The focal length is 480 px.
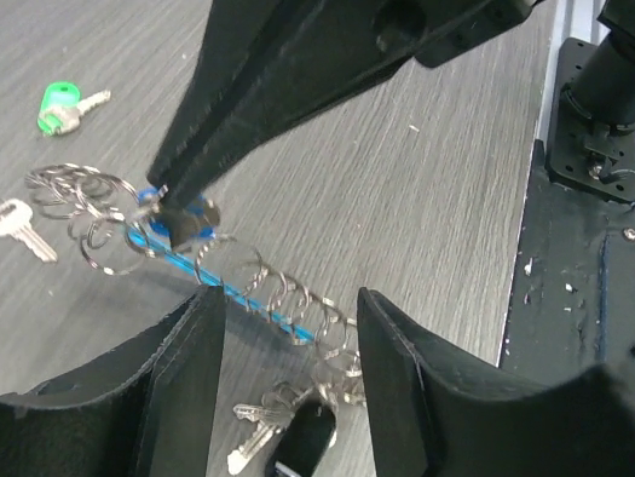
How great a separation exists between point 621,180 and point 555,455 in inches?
15.57

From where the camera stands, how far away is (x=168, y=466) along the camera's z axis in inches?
3.25

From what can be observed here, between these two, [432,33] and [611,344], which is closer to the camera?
[432,33]

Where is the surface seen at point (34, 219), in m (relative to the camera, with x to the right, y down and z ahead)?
(-0.170, -0.011, 0.277)

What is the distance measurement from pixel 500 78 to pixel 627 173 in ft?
0.443

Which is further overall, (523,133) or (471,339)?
(523,133)

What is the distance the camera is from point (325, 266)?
0.966 ft

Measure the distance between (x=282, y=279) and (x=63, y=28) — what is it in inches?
11.04

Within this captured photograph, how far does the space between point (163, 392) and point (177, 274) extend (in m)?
0.204

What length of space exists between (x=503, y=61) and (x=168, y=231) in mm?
413

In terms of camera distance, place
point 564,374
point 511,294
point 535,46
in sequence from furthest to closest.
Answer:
point 535,46
point 511,294
point 564,374

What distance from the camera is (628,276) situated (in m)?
0.328

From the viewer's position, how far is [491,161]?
1.216 ft

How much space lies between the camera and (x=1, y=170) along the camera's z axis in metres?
0.292

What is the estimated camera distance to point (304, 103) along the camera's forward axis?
9.5cm

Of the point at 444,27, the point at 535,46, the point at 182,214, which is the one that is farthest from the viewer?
the point at 535,46

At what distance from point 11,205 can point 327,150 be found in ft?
0.684

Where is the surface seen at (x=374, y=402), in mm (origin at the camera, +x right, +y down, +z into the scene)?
(14, 41, 118)

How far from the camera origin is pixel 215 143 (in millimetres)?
108

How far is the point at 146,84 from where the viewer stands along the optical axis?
35.3 centimetres

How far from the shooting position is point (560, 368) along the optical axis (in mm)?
284

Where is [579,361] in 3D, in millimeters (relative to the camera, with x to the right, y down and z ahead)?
(158, 74, 289)

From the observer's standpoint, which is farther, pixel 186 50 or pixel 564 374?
pixel 186 50
